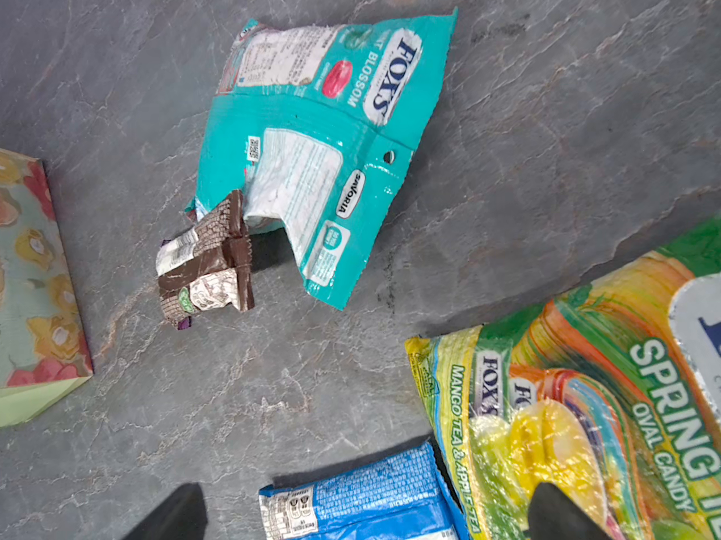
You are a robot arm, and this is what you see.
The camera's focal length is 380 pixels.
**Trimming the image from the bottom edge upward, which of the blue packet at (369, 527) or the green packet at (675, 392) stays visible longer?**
the green packet

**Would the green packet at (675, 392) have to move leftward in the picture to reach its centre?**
yes

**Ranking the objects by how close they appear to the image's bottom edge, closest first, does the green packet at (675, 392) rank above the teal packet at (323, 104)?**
yes

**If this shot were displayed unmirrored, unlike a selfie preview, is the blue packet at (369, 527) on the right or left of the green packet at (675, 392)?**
left

